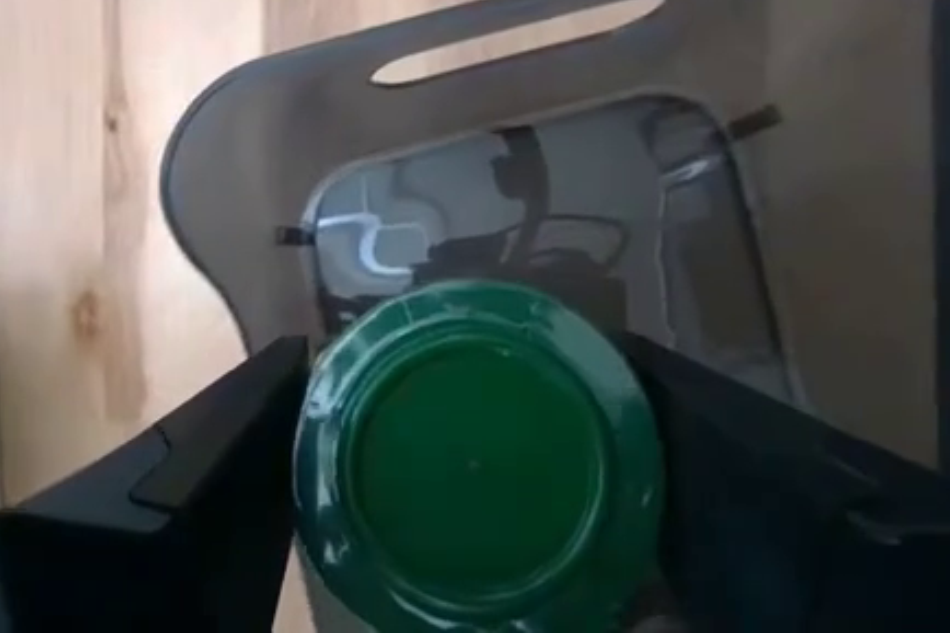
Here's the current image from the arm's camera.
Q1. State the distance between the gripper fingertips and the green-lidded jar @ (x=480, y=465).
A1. Approx. 29 mm

